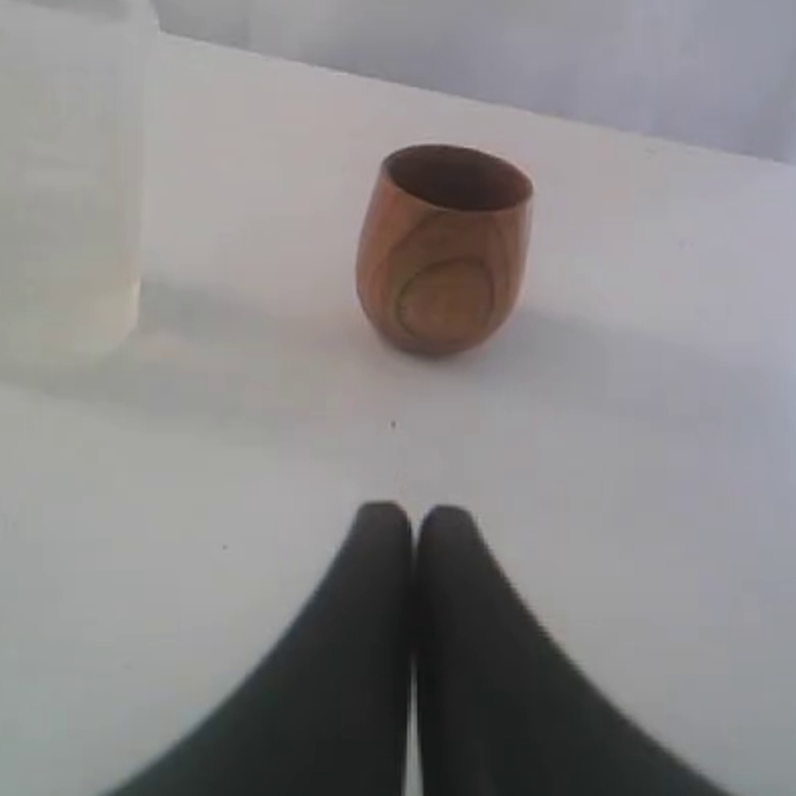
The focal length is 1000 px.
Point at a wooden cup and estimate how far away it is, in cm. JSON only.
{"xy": [444, 231], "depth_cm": 42.5}
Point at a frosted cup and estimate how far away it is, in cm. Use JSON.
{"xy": [9, 49], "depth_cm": 32.6}
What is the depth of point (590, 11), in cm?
76.6
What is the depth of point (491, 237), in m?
0.432
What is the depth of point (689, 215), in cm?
67.5
